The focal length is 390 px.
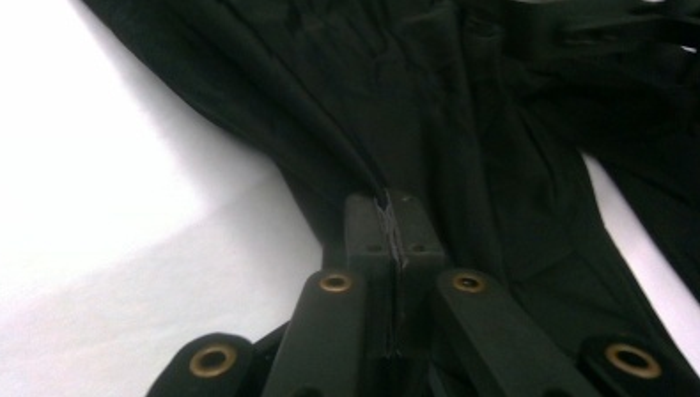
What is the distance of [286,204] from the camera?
142mm

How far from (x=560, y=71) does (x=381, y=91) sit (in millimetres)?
105

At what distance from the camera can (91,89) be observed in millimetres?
140

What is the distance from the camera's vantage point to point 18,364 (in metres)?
0.100

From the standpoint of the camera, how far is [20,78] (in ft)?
0.436

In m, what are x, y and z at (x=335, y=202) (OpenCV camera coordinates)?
(-0.005, 0.002, 0.139)

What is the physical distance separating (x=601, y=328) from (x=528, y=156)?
8.5 centimetres

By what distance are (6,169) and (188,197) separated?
2.18 inches

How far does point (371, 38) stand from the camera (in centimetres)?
19.3

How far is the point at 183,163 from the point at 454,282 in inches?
4.22

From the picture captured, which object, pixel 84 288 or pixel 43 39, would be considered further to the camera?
pixel 43 39

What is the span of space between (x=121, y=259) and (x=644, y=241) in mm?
244

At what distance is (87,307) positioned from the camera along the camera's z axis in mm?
110

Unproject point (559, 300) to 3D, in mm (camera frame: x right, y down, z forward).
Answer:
(95, 46, 175)

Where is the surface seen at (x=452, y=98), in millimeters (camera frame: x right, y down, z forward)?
(49, -48, 184)

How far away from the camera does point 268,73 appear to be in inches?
6.03

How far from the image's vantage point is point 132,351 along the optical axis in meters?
0.109

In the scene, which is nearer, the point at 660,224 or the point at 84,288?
the point at 84,288

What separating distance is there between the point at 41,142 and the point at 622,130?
27.2 centimetres

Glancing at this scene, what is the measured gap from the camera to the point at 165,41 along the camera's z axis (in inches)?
5.97

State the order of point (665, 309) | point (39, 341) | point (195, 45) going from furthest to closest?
point (665, 309) → point (195, 45) → point (39, 341)

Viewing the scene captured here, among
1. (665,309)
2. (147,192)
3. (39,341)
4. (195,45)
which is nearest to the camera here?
(39,341)

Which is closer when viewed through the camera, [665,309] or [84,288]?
[84,288]
